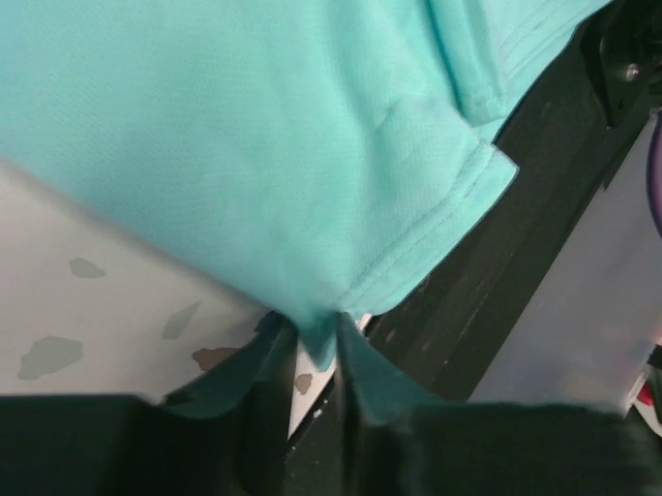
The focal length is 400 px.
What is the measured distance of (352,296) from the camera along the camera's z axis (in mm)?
140

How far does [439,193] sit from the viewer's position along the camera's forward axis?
5.31 inches

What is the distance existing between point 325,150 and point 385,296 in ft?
0.186

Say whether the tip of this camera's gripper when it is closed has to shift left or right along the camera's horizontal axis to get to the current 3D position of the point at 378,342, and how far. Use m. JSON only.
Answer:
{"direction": "right", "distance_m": 0.027}

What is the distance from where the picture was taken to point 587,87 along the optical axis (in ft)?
0.735

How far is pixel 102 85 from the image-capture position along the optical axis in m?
0.088

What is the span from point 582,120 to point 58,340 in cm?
27.0

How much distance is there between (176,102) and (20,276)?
0.187 ft

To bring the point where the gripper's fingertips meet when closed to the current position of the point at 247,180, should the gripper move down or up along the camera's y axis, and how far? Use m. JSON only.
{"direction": "up", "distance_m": 0.044}

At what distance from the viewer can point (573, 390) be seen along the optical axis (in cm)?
37.9

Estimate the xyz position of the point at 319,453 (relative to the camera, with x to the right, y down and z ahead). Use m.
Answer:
(-0.009, 0.093, 0.184)

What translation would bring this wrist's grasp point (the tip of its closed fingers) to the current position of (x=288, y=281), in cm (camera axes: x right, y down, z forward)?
(-0.8, -1.5, -1.8)

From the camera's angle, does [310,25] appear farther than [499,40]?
No

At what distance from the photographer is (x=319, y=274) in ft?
0.439

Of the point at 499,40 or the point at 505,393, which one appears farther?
the point at 505,393

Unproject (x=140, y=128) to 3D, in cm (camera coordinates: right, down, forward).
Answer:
(-4.6, -2.9, 9.4)

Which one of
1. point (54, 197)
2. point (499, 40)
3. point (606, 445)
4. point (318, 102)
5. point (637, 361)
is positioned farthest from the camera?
point (637, 361)

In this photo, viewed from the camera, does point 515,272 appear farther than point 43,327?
Yes

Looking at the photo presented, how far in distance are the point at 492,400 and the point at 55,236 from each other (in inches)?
10.70

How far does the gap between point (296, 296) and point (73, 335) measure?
64mm

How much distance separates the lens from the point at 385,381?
0.267 ft

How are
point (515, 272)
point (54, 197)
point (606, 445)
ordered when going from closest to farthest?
point (606, 445), point (54, 197), point (515, 272)

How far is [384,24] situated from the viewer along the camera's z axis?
0.122m

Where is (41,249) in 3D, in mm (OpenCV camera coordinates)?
(-73, 0, 98)

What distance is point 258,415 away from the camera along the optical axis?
0.216 feet

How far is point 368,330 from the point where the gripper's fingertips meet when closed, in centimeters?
4.1

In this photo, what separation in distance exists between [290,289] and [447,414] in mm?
102
